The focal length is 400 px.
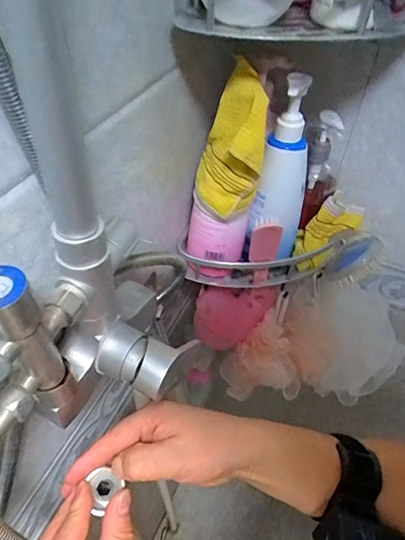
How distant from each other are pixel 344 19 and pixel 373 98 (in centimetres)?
14.2

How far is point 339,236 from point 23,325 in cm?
41.2

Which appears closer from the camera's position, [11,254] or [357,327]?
[11,254]

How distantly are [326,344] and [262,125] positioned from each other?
33.2 cm

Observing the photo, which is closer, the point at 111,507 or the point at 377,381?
the point at 111,507

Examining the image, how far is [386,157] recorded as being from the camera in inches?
18.62

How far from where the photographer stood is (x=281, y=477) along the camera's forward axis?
1.070 ft

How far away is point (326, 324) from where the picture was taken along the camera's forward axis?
0.574 meters

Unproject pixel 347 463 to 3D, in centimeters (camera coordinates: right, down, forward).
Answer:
(12.3, 16.3, 33.7)

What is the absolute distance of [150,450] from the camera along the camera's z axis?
0.288m

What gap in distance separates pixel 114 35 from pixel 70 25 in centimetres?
4.0

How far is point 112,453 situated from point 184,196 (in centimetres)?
30.3

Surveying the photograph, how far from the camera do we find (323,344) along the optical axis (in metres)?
0.562

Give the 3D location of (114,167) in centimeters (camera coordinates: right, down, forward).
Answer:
(-7.3, -8.5, 33.3)

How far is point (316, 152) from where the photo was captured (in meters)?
0.462

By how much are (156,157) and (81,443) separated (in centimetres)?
33.5

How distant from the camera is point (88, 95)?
273 mm

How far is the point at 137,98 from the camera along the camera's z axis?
327mm

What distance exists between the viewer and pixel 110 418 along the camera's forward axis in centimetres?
50.5

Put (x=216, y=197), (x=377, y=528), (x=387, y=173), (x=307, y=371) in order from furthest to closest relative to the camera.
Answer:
(x=307, y=371) > (x=387, y=173) > (x=216, y=197) > (x=377, y=528)

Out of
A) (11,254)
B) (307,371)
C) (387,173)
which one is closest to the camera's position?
(11,254)

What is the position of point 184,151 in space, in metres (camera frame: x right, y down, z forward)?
(-0.020, -0.135, 0.453)

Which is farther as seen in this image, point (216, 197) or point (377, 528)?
point (216, 197)
